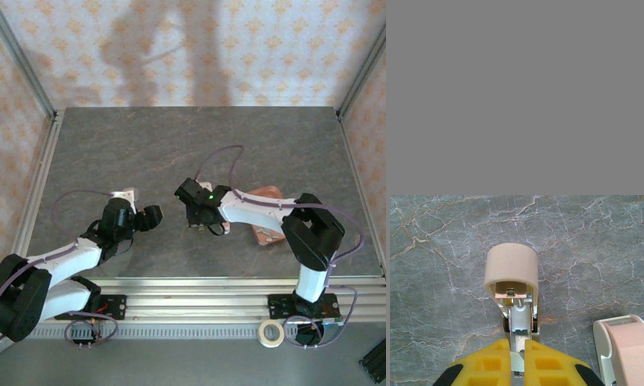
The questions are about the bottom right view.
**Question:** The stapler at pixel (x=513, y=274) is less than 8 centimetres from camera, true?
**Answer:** yep

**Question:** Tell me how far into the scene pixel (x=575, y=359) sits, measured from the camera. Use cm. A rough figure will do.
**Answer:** 7 centimetres

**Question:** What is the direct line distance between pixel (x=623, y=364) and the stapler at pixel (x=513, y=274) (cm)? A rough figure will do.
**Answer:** 9 centimetres

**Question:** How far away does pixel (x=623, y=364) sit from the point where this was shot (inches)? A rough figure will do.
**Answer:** 4 inches

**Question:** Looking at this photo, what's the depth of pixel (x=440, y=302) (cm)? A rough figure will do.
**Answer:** 13 centimetres

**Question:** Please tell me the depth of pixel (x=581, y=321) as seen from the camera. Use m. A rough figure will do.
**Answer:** 0.12 metres

